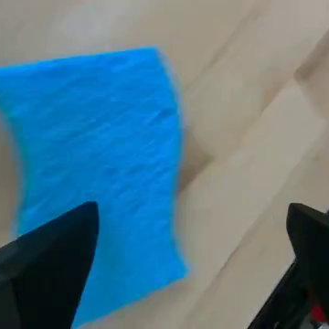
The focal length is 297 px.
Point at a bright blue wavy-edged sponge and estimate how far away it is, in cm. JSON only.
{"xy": [91, 156], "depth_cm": 11.5}
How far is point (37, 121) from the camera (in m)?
0.105
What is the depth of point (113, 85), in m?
0.115
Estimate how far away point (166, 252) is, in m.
0.138
